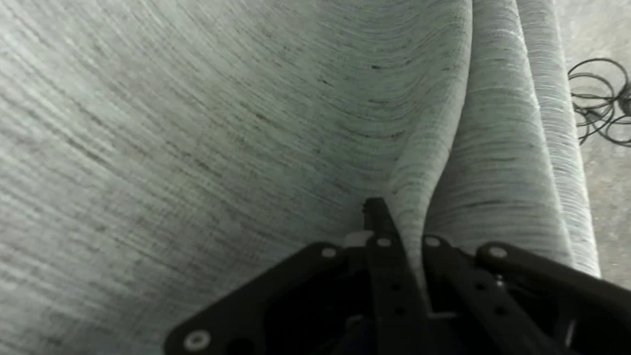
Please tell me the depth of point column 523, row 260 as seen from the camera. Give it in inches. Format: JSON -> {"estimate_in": 5}
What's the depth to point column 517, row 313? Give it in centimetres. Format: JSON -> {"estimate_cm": 9}
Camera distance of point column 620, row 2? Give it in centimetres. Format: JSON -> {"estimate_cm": 131}
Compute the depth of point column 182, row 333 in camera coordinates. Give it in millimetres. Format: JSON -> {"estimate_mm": 88}
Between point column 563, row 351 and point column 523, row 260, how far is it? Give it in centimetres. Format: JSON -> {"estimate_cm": 4}
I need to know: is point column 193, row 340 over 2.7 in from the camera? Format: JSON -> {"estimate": true}
